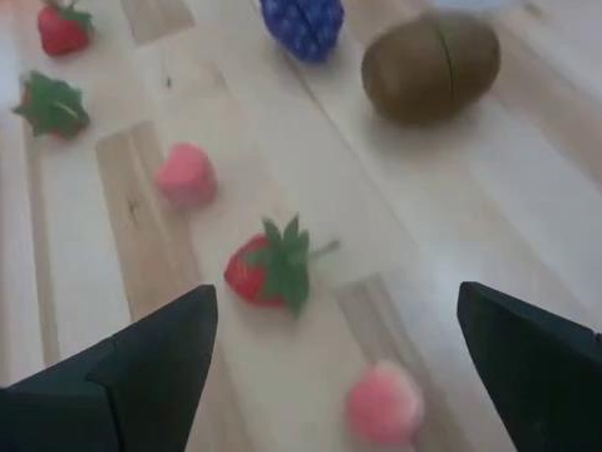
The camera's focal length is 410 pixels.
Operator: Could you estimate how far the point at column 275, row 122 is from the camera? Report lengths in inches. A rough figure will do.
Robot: 9in, roughly.
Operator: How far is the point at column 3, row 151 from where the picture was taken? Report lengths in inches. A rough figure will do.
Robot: Somewhere near 10in.
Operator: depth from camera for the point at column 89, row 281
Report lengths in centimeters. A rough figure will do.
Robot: Its depth is about 20cm.
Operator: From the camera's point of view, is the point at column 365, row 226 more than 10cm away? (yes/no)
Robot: Yes
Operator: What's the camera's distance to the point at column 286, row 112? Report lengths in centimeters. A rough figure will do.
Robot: The depth is 24cm.
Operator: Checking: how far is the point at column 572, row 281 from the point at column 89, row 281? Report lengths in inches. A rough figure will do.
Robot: About 9in apart.
